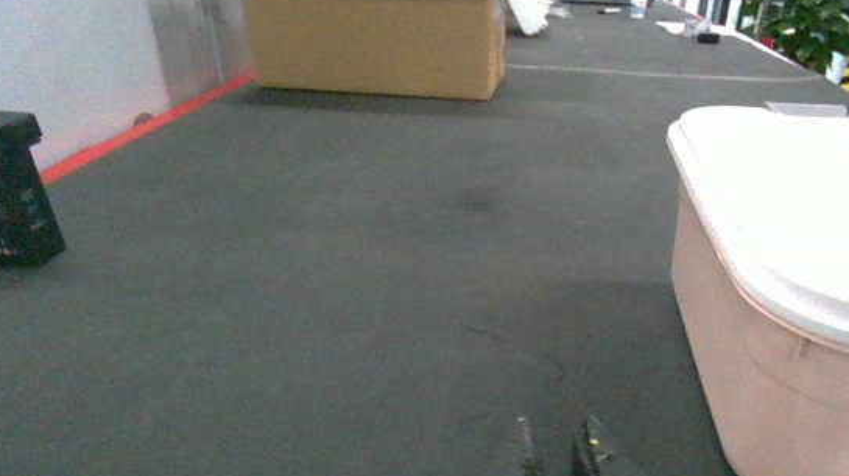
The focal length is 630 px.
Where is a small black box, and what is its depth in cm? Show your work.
Location: (25, 237)
Edges: (27, 114), (27, 265)
Span in the image = 265 − 114 = 151 px
Real span ≈ 13.8 cm
Depth = focal length × real span ÷ span in the image = 630 × 13.8 ÷ 151 = 57.6 cm
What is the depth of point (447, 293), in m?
0.565
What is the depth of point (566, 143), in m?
0.958
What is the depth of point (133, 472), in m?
0.375
